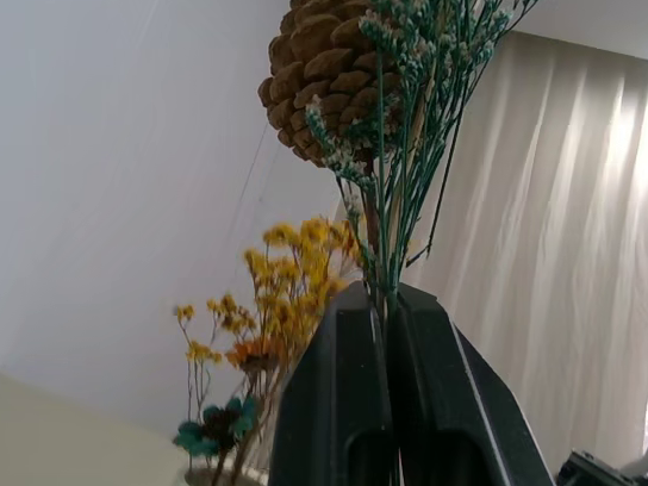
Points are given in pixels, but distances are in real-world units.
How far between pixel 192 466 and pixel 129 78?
2.635ft

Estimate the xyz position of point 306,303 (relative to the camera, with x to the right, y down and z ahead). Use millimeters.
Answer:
(-10, 35, 270)

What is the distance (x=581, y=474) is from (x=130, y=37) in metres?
0.925

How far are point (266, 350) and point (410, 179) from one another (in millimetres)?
203

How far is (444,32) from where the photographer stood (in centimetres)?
8.5

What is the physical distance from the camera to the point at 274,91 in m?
0.111

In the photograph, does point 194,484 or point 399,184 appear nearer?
point 399,184

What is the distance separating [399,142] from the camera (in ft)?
0.300

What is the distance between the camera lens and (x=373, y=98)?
0.305 ft

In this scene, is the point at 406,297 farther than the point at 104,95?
No

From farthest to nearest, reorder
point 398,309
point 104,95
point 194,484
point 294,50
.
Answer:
point 104,95
point 194,484
point 294,50
point 398,309

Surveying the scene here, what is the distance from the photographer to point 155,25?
2.935ft

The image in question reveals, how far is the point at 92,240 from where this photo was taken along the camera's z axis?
88.6 centimetres

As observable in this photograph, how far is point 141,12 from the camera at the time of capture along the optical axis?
2.823 feet

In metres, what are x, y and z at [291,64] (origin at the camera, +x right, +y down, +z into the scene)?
(-0.007, -0.040, 0.107)

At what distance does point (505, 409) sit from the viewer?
63 millimetres

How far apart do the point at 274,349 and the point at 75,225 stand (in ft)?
2.358

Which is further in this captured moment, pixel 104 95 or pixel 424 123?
pixel 104 95

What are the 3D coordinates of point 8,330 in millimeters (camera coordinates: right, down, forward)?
(-524, 146, 774)

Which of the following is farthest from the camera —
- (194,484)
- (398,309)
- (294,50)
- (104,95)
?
(104,95)

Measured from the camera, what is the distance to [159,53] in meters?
0.915

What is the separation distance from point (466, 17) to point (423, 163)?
0.089 ft
